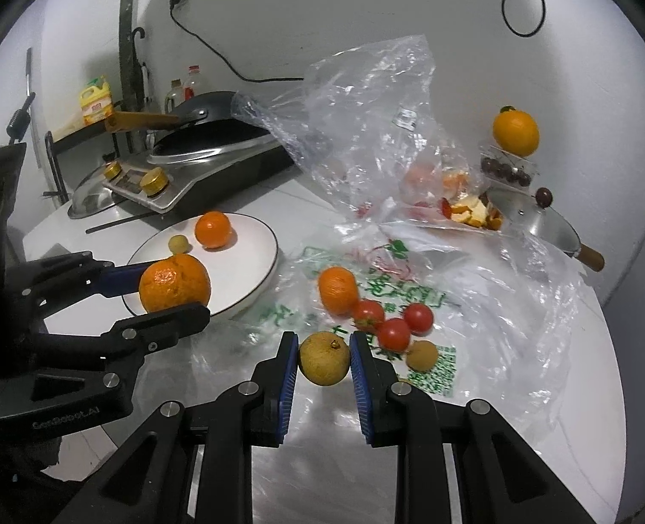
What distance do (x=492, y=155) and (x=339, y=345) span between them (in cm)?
49.3

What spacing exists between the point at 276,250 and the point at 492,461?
9.40 inches

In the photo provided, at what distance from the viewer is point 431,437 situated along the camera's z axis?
5.4 cm

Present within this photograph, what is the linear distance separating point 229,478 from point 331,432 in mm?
132

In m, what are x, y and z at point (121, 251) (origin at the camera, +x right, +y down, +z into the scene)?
(-0.300, -0.018, 0.308)

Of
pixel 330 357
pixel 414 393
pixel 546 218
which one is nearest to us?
pixel 414 393

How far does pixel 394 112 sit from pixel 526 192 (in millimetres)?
303

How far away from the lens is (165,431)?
53 millimetres

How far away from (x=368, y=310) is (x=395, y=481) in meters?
0.137

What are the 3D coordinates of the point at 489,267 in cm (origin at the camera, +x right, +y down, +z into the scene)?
(14.8, 0.4, 19.9)

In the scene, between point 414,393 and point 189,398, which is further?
point 189,398

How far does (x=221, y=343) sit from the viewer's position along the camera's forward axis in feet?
0.665

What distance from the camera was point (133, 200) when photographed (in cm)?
31.2

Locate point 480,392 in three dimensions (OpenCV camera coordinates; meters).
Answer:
(0.129, 0.105, 0.166)

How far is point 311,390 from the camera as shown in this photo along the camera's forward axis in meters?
0.178

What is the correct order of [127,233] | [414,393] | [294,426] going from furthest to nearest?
[127,233] → [294,426] → [414,393]

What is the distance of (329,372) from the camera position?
0.105 meters

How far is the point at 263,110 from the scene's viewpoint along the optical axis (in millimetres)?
410

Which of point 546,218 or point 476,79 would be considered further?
point 476,79

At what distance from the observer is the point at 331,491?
0.118 meters

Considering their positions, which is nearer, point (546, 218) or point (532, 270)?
point (532, 270)

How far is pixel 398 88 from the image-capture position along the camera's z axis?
0.925 ft

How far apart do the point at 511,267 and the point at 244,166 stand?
37.7 centimetres
